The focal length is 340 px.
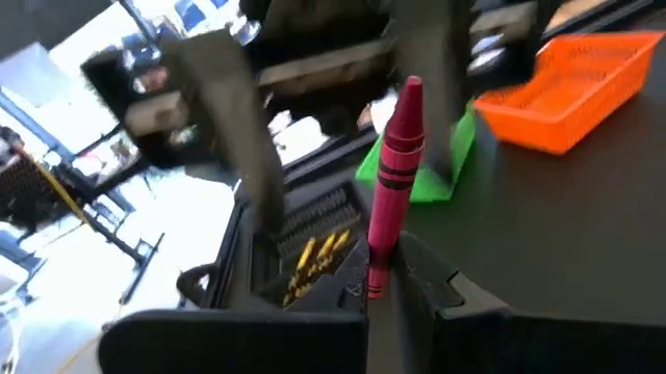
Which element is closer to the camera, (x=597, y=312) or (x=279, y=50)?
(x=279, y=50)

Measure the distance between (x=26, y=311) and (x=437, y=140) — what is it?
4.182 m

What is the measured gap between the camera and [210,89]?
0.369 ft

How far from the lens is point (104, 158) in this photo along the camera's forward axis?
2.204m

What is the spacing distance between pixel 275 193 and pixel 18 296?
4316mm

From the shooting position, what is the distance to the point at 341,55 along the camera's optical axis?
13.1 cm

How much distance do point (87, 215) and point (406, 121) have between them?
8.728 feet

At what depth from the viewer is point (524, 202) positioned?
0.331 meters

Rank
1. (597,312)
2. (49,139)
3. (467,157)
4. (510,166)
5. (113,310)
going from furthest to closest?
(49,139) → (113,310) → (467,157) → (510,166) → (597,312)

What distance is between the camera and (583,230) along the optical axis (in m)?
0.281

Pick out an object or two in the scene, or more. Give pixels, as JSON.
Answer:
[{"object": "green bin", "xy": [432, 188]}, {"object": "pink-red crayon", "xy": [392, 182]}]

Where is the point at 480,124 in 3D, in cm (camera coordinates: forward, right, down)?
(45.8, 19.7, -9.0)

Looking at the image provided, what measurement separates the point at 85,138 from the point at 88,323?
5.269ft

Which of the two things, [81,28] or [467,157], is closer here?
[467,157]

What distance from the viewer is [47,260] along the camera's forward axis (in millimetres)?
3195

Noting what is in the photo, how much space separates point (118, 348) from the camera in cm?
3.7

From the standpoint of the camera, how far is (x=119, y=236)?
2.565 metres

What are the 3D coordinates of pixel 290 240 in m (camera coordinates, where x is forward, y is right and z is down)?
(0.444, -0.060, 0.066)
